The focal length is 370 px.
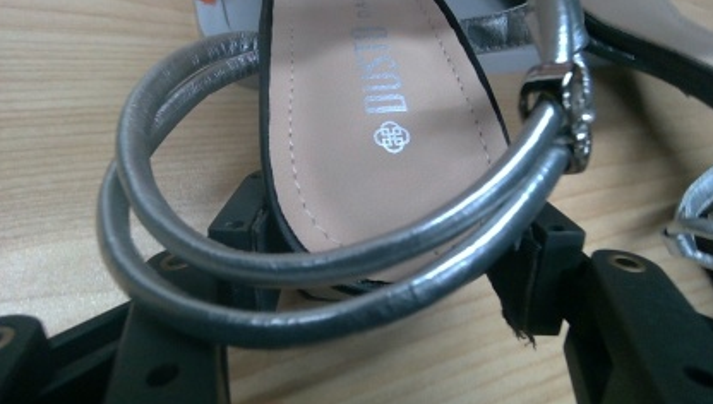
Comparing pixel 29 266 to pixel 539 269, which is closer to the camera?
pixel 539 269

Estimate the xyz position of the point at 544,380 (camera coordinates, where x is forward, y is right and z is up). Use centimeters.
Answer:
(12.3, 6.3, -6.0)

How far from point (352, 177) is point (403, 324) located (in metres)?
0.064

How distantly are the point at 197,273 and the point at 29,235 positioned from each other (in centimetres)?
6.9

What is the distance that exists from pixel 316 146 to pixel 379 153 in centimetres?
1.4

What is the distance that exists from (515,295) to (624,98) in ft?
0.548

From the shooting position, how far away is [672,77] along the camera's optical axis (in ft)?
0.490

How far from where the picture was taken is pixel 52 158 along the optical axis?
0.361 feet

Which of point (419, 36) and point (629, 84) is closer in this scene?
point (419, 36)

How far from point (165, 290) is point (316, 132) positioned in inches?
1.66

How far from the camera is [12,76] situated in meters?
0.116

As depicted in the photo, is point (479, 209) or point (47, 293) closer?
point (479, 209)

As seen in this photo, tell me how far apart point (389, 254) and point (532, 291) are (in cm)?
3.9

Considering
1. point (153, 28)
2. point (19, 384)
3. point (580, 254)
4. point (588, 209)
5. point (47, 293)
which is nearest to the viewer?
point (19, 384)

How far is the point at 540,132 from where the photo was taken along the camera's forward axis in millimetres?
64

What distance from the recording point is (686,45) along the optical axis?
15.4 cm

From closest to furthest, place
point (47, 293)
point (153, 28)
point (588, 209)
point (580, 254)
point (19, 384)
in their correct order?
point (19, 384) < point (580, 254) < point (47, 293) < point (153, 28) < point (588, 209)

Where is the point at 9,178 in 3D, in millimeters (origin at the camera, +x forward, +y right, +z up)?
(105, -99, 7)

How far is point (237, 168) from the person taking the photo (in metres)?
0.124

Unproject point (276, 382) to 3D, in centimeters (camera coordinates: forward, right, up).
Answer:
(10.3, -2.2, -5.0)

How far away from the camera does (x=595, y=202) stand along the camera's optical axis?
0.520 feet

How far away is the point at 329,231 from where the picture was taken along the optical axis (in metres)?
0.071

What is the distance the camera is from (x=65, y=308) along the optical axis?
0.319 feet
